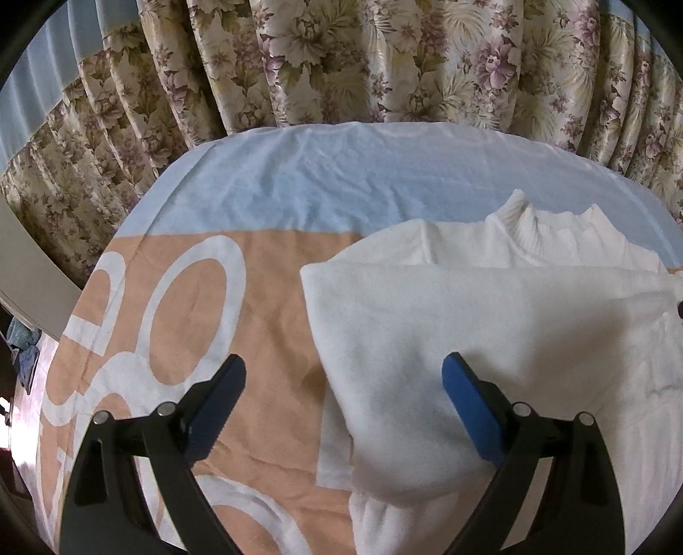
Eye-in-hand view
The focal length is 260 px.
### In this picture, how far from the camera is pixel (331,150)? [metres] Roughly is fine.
about 0.28 metres

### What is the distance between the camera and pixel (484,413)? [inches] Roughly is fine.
about 3 inches

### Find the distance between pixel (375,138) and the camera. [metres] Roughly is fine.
about 0.29 metres

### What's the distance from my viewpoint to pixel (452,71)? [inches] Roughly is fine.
about 16 inches

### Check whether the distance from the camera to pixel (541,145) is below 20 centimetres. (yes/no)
no

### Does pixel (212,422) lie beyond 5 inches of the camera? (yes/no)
no

